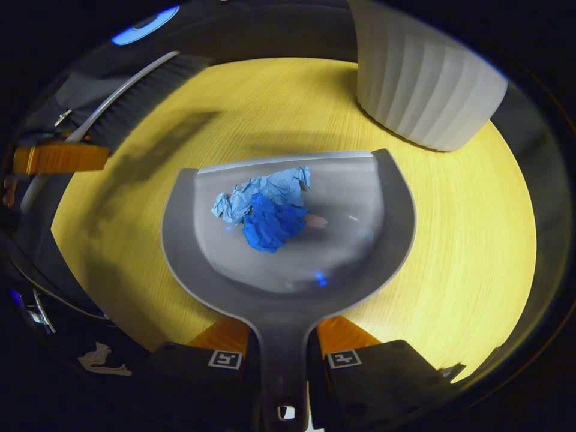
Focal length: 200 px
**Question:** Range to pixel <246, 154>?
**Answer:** 22.3 centimeters or so.

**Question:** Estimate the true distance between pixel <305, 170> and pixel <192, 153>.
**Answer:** approx 17.8 centimeters

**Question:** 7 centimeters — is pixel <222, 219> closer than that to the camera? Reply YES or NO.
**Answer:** NO

